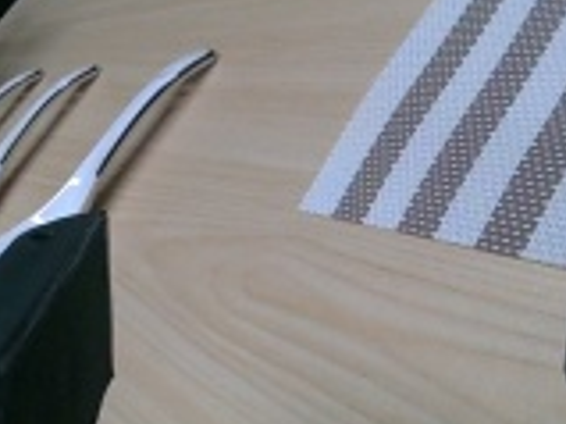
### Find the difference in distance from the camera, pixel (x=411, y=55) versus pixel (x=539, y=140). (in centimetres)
Estimated 5.0 cm.

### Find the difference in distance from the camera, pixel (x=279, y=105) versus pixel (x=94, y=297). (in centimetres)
Estimated 15.3 cm.

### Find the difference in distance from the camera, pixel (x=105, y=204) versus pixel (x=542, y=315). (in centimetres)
Estimated 14.5 cm.

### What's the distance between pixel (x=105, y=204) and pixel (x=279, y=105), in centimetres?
Looks like 8.1 cm.

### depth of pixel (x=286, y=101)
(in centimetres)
Around 24.7 cm.

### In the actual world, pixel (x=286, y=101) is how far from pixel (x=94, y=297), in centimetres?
It's about 16.0 cm.

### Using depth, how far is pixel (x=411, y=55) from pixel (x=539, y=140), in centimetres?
~6.1 cm

